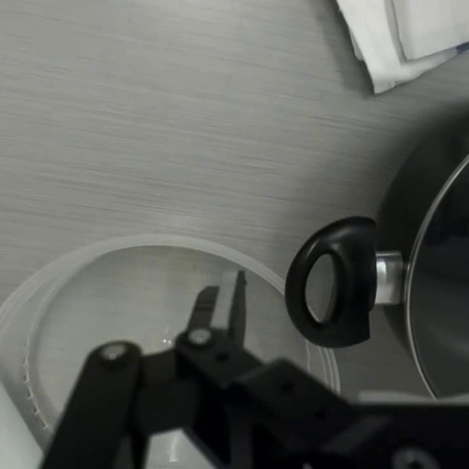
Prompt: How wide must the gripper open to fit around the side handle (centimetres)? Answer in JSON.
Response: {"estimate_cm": 5.2}

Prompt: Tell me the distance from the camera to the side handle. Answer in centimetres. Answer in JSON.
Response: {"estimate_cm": 27.1}

